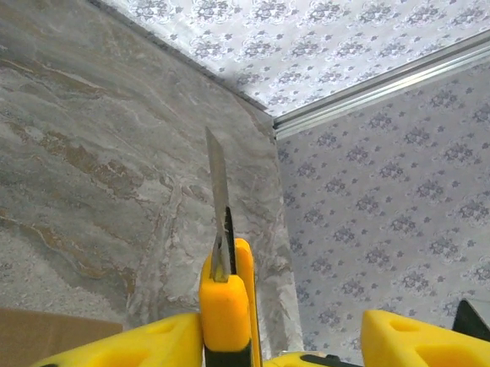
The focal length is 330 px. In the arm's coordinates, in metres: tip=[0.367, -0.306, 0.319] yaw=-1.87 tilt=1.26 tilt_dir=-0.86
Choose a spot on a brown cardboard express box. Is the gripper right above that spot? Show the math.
Brown cardboard express box: pixel (32, 337)
Where the gripper would land: (36, 345)
Gap right in the image ≈ -0.002 m
Gap up in the image ≈ 0.004 m
Image right, in the arm's axes = (cos(yaw), sin(yaw)) = (cos(-1.87), sin(-1.87)) = (-0.295, -0.956)
Image up, in the arm's axes = (-sin(yaw), cos(yaw)) = (0.956, -0.295)
Move = gap right * image right + gap up * image up = -0.002 * (-0.295, -0.956) + 0.004 * (0.956, -0.295) = (0.004, 0.001) m
Target = tip + move = (0.367, -0.306) + (0.004, 0.001) = (0.371, -0.305) m
Distance to move = sqrt(0.004^2 + 0.001^2) = 0.004 m
Lined up (within 0.02 m)? 0.004 < 0.02, so yes
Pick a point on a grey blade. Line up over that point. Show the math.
Grey blade: pixel (224, 244)
Where the gripper would land: (36, 345)
Gap right in the image ≈ -0.022 m, ignoring height (the point only appears right of the landing spot because of the viewpoint)
Gap up in the image ≈ 0.018 m
Image right, in the arm's axes = (cos(yaw), sin(yaw)) = (cos(-1.87), sin(-1.87)) = (-0.295, -0.956)
Image up, in the arm's axes = (-sin(yaw), cos(yaw)) = (0.956, -0.295)
Move = gap right * image right + gap up * image up = -0.022 * (-0.295, -0.956) + 0.018 * (0.956, -0.295) = (0.024, 0.016) m
Target = tip + move = (0.367, -0.306) + (0.024, 0.016) = (0.391, -0.290) m
Distance to move = sqrt(0.024^2 + 0.016^2) = 0.029 m
Lined up already (within 0.02 m)? 0.029 >= 0.02, so no
